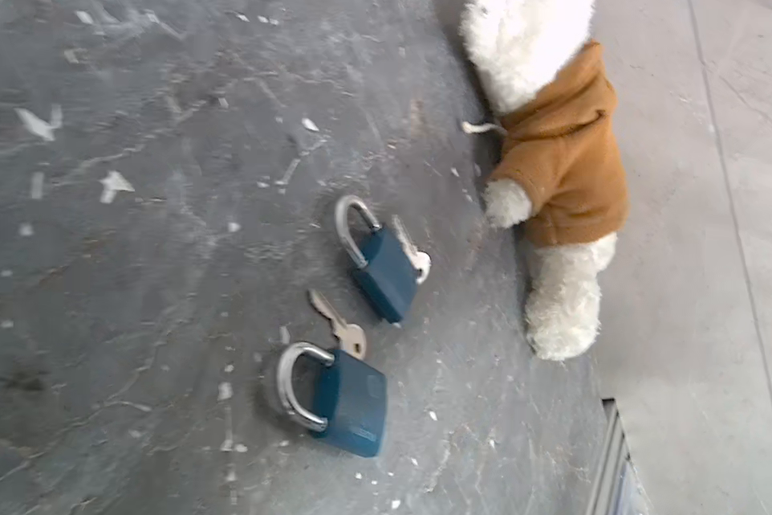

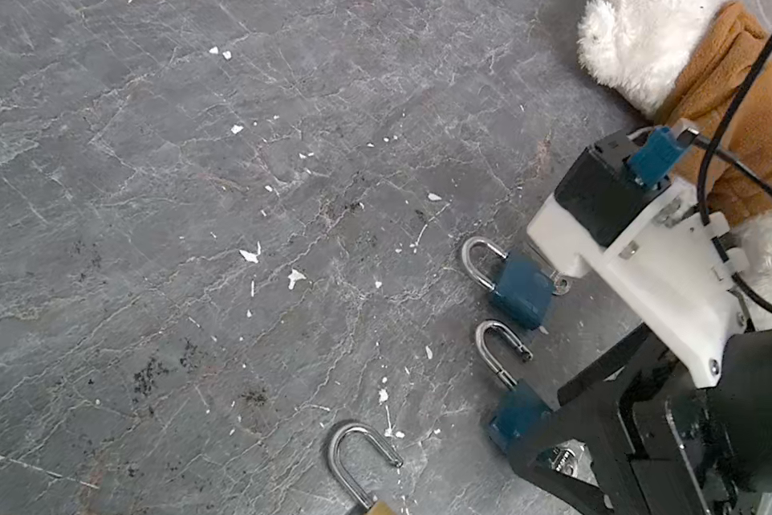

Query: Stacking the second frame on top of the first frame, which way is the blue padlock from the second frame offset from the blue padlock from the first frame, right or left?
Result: right
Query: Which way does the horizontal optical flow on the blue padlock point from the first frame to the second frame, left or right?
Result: right
